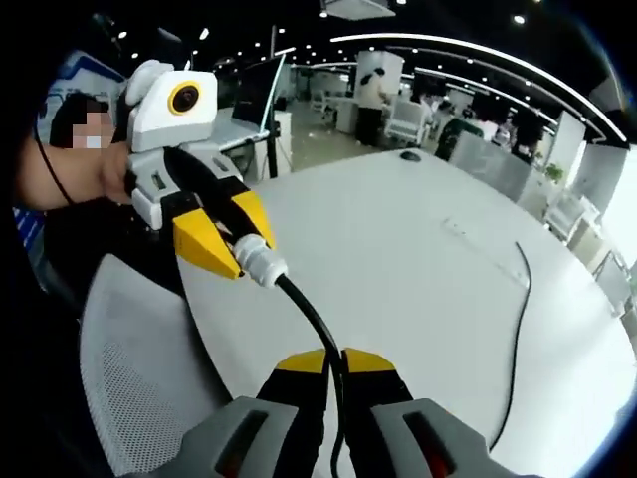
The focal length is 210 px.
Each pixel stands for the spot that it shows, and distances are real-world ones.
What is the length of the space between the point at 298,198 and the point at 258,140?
0.203 m

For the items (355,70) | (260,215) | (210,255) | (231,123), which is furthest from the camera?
(355,70)

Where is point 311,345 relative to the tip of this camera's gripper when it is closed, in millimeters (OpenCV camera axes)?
(-26, 72, 141)

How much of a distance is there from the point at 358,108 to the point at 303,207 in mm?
3353

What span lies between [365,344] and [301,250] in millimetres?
208

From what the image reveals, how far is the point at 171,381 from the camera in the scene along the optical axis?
0.174m

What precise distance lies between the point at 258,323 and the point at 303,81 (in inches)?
217.41

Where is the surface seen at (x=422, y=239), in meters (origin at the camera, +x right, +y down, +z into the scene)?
(0.214, -0.018, 0.441)

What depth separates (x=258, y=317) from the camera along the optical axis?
0.291m

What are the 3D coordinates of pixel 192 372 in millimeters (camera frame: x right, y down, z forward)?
(-188, 175, 210)

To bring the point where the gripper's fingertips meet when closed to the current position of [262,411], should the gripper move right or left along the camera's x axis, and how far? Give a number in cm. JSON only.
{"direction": "left", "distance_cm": 2.4}

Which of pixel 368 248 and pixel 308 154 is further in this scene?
pixel 308 154

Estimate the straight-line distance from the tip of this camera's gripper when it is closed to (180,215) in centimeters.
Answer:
12.1

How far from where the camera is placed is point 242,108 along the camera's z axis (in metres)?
0.567

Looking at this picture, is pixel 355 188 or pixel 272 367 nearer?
pixel 272 367

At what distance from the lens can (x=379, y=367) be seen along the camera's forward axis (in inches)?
3.12

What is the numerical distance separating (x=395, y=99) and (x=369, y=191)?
2.518m

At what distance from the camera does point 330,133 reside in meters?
3.540

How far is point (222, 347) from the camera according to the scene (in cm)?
24.9

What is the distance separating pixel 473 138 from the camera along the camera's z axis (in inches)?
30.74

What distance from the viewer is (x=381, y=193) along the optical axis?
0.576 meters

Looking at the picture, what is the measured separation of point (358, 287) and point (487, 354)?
0.261 metres

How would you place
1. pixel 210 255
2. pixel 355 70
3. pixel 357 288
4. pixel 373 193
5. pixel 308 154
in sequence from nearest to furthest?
1. pixel 210 255
2. pixel 357 288
3. pixel 373 193
4. pixel 308 154
5. pixel 355 70

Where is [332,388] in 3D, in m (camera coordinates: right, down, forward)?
(0.007, 0.176, 0.221)

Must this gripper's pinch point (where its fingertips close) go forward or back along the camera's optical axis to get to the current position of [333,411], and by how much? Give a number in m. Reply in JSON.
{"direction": "forward", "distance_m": 0.074}

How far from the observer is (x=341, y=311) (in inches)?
12.12

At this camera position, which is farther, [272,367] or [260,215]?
[272,367]
